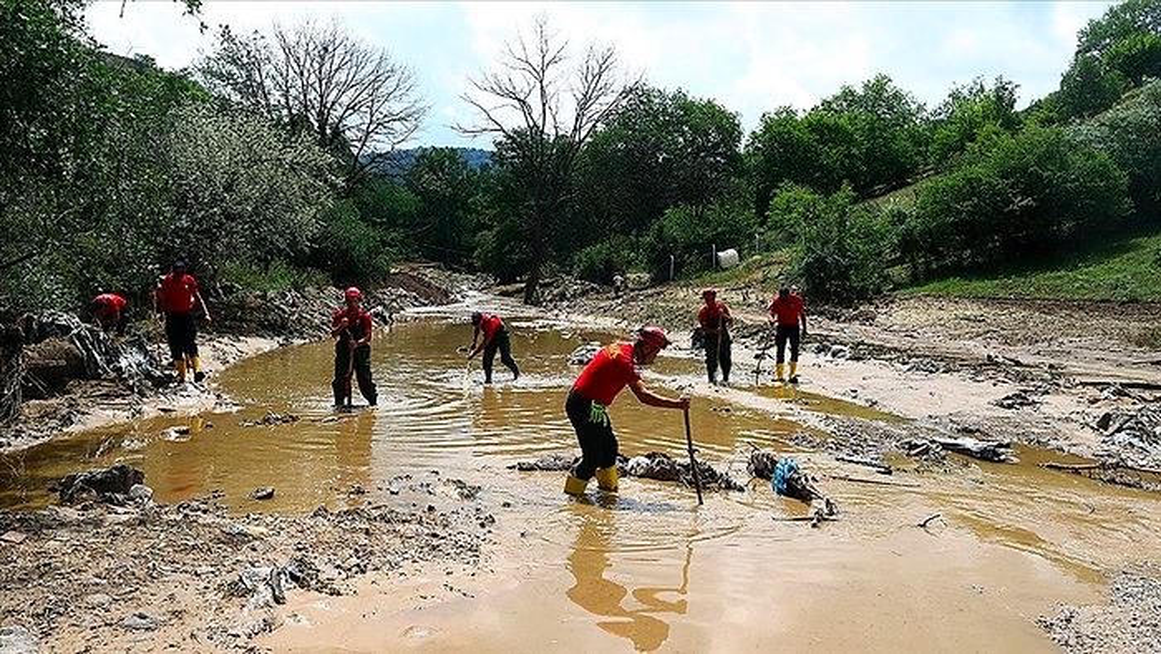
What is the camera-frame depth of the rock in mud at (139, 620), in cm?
476.6
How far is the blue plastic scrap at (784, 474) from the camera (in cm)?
849.2
